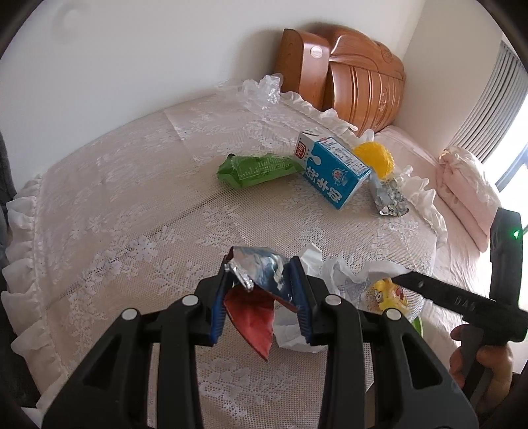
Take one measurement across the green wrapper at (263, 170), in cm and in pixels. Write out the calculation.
Real span ≈ 11.6 cm
Edges: (217, 171), (302, 170)
Span in the image = sqrt((302 - 217)^2 + (171 - 170)^2) = 85 px
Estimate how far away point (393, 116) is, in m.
1.170
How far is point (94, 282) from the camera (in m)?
0.157
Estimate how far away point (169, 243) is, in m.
0.204
